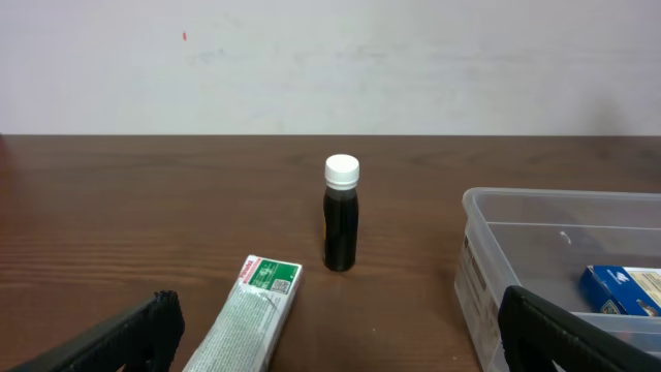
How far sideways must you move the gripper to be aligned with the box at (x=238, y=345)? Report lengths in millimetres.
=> left 66 millimetres
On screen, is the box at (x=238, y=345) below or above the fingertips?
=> below
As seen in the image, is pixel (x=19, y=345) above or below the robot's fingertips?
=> below
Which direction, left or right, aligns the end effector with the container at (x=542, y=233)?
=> right
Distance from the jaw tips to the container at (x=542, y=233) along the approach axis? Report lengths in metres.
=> about 0.179 metres
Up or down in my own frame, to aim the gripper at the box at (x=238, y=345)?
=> down
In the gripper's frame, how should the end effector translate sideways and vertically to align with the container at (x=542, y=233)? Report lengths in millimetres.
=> right 188 millimetres and down 96 millimetres
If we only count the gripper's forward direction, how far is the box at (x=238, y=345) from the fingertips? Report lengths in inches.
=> about 3.5 inches
